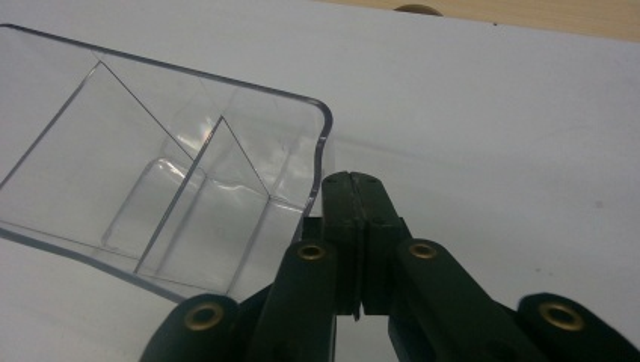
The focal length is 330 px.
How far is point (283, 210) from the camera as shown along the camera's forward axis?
0.19m

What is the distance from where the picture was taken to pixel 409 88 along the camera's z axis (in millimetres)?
212

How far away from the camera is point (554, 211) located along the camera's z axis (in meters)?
0.17

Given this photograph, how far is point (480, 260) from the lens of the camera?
0.542ft

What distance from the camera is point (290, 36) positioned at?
24.2 cm

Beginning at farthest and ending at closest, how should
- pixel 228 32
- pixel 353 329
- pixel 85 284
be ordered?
pixel 228 32 → pixel 85 284 → pixel 353 329

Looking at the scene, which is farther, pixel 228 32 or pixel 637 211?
pixel 228 32

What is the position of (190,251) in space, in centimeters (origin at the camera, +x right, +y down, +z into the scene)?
(-7.1, 3.9, 18.1)

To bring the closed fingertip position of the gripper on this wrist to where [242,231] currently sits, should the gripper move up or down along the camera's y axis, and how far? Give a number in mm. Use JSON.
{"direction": "down", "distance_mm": 22}

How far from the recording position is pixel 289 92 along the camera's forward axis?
0.715ft

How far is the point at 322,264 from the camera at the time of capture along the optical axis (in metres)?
0.07

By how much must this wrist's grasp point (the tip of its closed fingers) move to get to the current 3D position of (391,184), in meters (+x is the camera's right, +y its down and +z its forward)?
(0.032, -0.004, 0.074)

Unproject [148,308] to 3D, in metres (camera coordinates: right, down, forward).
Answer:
(-0.089, 0.067, 0.171)

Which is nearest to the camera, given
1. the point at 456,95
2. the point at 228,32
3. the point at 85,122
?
the point at 456,95

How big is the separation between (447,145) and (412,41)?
0.278ft

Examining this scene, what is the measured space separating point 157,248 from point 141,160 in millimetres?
62

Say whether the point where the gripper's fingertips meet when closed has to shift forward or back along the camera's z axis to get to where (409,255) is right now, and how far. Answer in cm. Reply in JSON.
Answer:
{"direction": "back", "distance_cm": 4.2}

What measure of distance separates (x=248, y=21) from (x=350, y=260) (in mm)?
232

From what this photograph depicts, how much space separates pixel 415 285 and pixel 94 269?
0.19m

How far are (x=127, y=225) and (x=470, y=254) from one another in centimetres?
19.1

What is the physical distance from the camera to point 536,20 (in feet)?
0.82

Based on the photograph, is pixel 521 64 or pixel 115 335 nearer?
pixel 115 335

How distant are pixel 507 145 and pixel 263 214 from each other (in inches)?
5.77

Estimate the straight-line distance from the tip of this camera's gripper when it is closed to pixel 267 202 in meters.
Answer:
0.09

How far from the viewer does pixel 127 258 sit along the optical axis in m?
0.18

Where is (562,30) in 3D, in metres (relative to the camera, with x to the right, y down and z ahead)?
(0.182, -0.112, 0.245)

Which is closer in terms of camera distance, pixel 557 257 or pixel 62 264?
pixel 557 257
